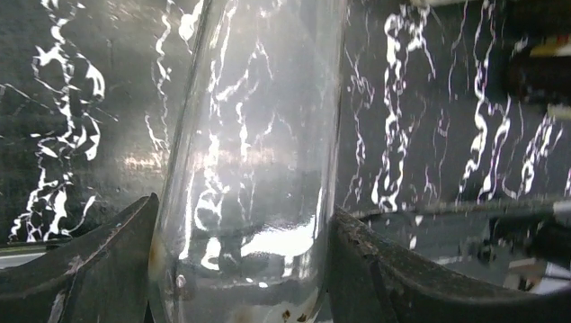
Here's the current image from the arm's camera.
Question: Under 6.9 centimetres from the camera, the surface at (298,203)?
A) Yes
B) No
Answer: B

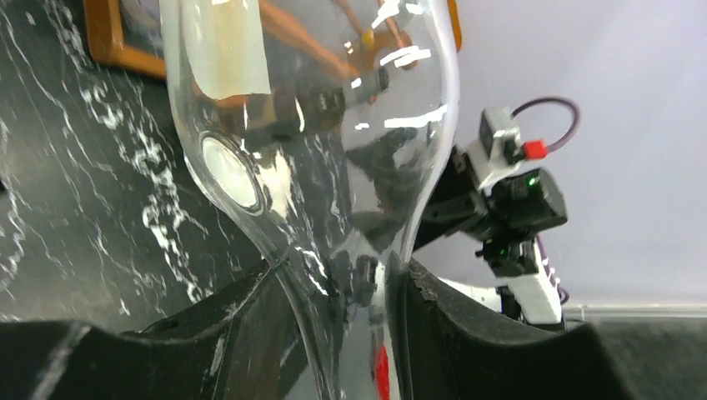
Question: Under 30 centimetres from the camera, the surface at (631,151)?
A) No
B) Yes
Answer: A

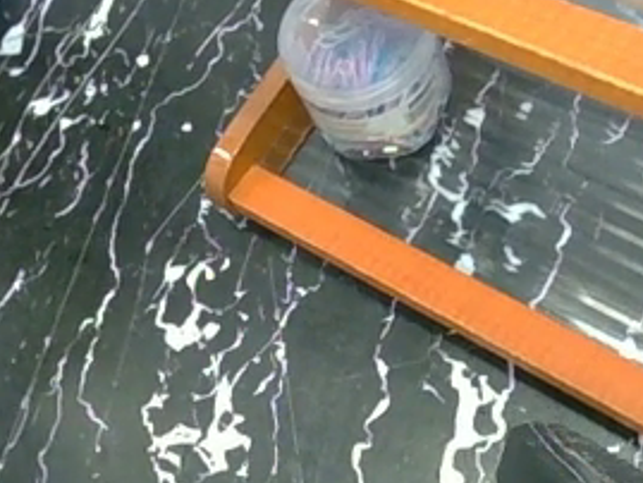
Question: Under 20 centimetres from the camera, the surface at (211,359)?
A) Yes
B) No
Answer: B

